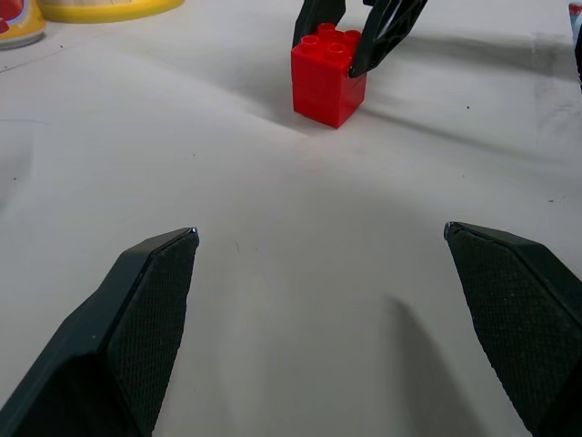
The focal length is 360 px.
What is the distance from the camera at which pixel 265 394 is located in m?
0.101

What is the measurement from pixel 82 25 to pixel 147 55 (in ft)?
0.422

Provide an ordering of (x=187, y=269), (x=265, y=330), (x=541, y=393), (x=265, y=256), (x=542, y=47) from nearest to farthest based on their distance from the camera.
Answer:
(x=541, y=393), (x=187, y=269), (x=265, y=330), (x=265, y=256), (x=542, y=47)

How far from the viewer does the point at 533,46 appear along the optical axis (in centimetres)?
29.8

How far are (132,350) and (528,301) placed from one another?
7.3cm

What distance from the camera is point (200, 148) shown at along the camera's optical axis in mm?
193

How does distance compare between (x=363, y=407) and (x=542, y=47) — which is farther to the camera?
(x=542, y=47)

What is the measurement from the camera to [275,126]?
20.9 cm

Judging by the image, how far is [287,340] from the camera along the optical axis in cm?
11.3

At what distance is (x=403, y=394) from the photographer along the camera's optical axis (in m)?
0.101

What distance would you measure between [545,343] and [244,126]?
0.181 meters

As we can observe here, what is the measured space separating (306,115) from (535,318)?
17.0 cm

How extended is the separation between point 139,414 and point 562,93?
11.72 inches

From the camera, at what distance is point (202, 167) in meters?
0.180

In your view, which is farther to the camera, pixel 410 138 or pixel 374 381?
pixel 410 138

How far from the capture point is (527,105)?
226 mm

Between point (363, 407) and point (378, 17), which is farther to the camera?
point (378, 17)

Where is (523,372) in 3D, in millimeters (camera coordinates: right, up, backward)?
(45, -30, -69)

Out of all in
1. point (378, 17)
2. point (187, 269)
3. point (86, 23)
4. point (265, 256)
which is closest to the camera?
point (187, 269)

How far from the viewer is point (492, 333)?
79 millimetres

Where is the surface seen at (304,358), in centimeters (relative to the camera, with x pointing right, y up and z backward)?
(0.4, -4.2, -10.9)

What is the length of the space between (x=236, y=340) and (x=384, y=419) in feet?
0.157

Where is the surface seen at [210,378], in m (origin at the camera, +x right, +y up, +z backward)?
(-0.024, -0.046, -0.103)
